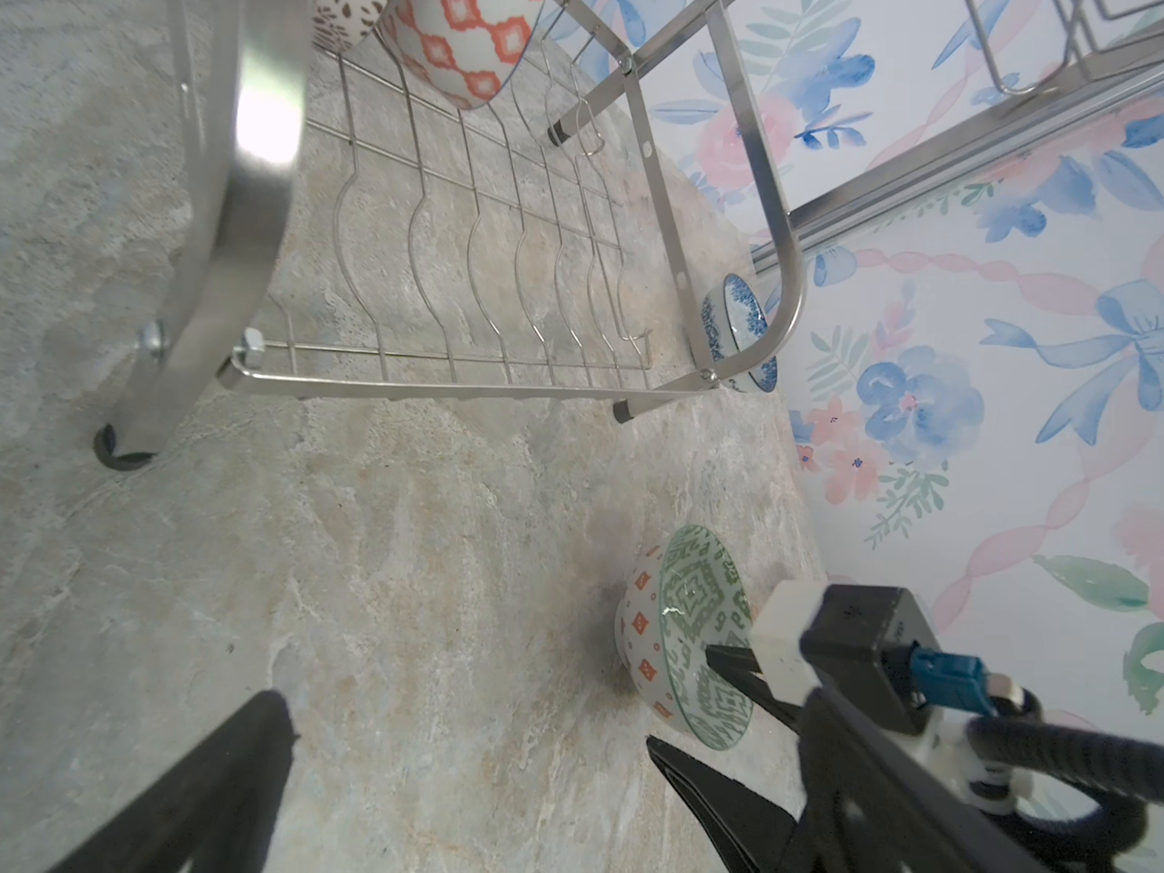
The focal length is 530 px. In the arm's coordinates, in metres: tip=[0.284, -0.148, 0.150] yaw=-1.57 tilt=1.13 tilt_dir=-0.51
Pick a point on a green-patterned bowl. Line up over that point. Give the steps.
Green-patterned bowl: at (681, 610)
Spot straight below the gripper: (245, 707)
Gap right in the picture ≈ 0.271 m
Gap up in the picture ≈ 0.050 m
Picture right, in the arm's axes = (cos(yaw), sin(yaw)) = (cos(-1.57), sin(-1.57)) = (0.001, -1.000)
Picture up, in the arm's axes = (-sin(yaw), cos(yaw)) = (1.000, 0.001)
Move = gap right × picture right + gap up × picture up = 0.271 × (0.001, -1.000) + 0.050 × (1.000, 0.001) = (0.050, -0.271) m
New position = tip + move = (0.284, -0.148) + (0.050, -0.271) = (0.334, -0.419) m
Distance to move = √(0.050² + (-0.271)²) = 0.276 m
Lined up already (within 0.02 m)? 0.276 ≥ 0.02, so no
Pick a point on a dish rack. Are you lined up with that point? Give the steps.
Dish rack: at (247, 160)
Spot straight below the gripper: (245, 707)
Gap right in the picture ≈ -0.067 m
Gap up in the picture ≈ 0.079 m
Picture right, in the arm's axes = (cos(yaw), sin(yaw)) = (cos(-1.57), sin(-1.57)) = (0.001, -1.000)
Picture up, in the arm's axes = (-sin(yaw), cos(yaw)) = (1.000, 0.001)
Move = gap right × picture right + gap up × picture up = -0.067 × (0.001, -1.000) + 0.079 × (1.000, 0.001) = (0.079, 0.067) m
New position = tip + move = (0.284, -0.148) + (0.079, 0.067) = (0.363, -0.081) m
Distance to move = √(0.079² + 0.067²) = 0.104 m
Lined up (within 0.02 m)? 0.104 ≥ 0.02, so no
